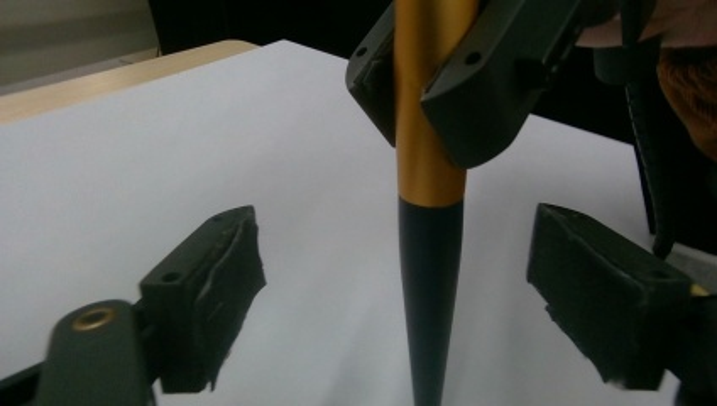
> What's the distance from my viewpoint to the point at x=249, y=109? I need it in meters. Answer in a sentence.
From the look of it, the point at x=249, y=109 is 0.375 m from the camera.
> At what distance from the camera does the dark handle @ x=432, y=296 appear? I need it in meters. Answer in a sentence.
From the lens, the dark handle @ x=432, y=296 is about 0.099 m away.
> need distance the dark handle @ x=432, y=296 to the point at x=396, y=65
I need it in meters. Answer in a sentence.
A string stretched from the dark handle @ x=432, y=296 to the point at x=396, y=65 would measure 0.060 m.
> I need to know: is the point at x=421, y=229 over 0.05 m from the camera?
Yes
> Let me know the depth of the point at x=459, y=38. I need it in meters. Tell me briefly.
The point at x=459, y=38 sits 0.071 m from the camera.
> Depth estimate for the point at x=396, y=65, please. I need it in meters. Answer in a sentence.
From the look of it, the point at x=396, y=65 is 0.079 m from the camera.
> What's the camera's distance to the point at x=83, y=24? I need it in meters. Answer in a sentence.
Looking through the camera, the point at x=83, y=24 is about 1.281 m away.
